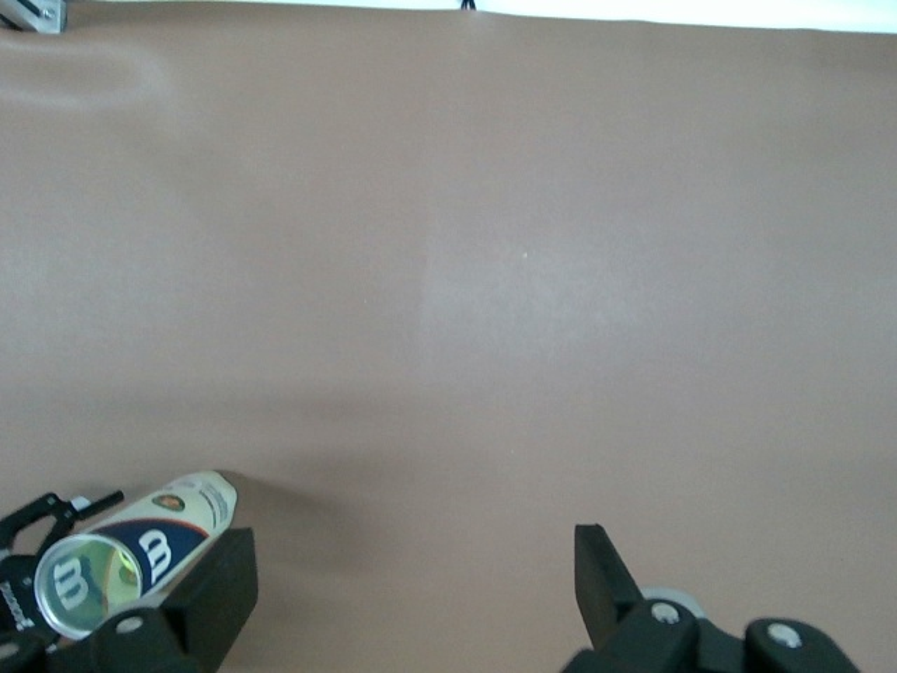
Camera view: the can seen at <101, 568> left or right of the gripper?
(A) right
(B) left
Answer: B
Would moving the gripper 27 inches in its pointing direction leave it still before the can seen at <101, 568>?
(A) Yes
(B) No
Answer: B
